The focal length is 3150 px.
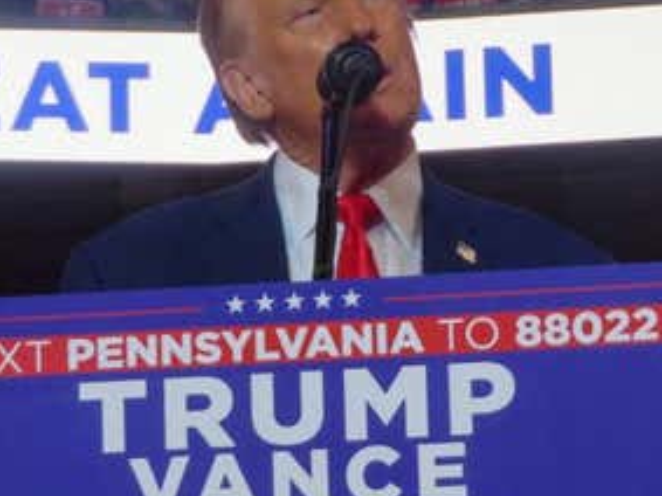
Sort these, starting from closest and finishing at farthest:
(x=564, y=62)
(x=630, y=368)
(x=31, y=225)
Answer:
(x=630, y=368) < (x=564, y=62) < (x=31, y=225)

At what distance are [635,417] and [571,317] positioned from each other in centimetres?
12

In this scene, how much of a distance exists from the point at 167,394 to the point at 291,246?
0.56 m

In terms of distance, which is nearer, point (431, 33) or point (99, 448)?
point (99, 448)

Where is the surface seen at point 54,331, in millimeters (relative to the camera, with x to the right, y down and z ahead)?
(-284, 85, 3239)

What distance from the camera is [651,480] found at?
317 cm

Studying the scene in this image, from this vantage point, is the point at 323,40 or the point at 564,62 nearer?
the point at 323,40

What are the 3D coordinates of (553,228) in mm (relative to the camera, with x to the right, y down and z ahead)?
(270, -24, 3829)

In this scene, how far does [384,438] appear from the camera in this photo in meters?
3.21

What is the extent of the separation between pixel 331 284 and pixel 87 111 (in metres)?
10.4

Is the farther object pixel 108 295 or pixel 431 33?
pixel 431 33

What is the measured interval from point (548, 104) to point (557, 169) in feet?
3.30

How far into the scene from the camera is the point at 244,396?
3.21m

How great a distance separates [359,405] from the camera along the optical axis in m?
3.21

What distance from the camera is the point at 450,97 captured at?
1342 centimetres

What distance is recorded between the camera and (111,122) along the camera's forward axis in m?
13.6

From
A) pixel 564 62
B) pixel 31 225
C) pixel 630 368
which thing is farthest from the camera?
pixel 31 225

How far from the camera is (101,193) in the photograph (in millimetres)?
14915

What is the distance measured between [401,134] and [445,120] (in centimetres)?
975

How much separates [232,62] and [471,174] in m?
10.5

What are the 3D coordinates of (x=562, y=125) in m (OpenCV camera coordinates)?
(0.98, -0.52, 13.37)

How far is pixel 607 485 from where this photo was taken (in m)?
3.17

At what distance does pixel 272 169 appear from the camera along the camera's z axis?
3834 mm
